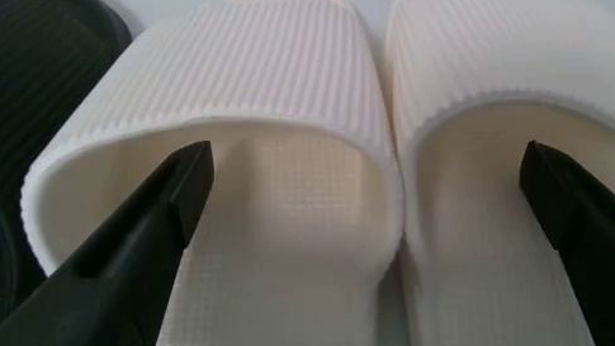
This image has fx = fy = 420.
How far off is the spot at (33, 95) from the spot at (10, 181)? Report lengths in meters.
0.038 m
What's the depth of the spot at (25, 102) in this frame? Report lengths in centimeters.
14.0 cm
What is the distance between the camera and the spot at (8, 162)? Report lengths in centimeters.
12.2 cm
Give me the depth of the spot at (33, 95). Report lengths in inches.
5.6 in
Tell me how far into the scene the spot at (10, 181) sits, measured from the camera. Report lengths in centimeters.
12.0 cm
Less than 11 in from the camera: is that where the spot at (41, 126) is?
yes
